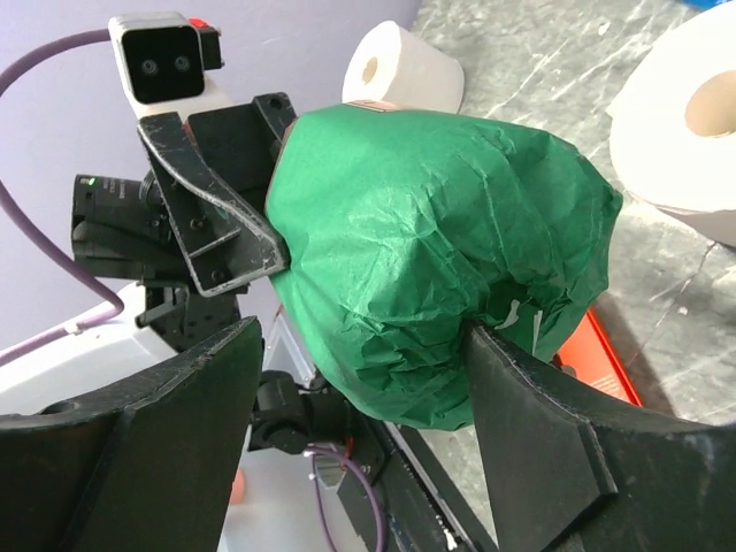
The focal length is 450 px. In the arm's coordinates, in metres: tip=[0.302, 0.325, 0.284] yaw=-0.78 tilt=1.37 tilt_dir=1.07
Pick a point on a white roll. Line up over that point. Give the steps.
White roll: at (395, 68)
Spot straight below the gripper: (360, 329)
Offset right in the picture: about -0.171 m (as if seen from straight overhead; perspective puts the point's pixel right of the landing spot)
Offset up in the picture: about 0.336 m
Picture right, in the arm's axes = (cos(yaw), sin(yaw)) = (cos(-0.78), sin(-0.78)) = (0.711, -0.703)
Picture up, in the arm's axes = (-sin(yaw), cos(yaw)) = (0.703, 0.711)
Move = offset right * picture right + offset up * picture up = -0.171 * (0.711, -0.703) + 0.336 * (0.703, 0.711) = (0.115, 0.359) m
Target = tip + move = (0.302, 0.325) + (0.115, 0.359) = (0.417, 0.684) m
Distance to move = sqrt(0.115^2 + 0.359^2) = 0.377 m
Already lined up (within 0.02 m)? 0.377 >= 0.02, so no
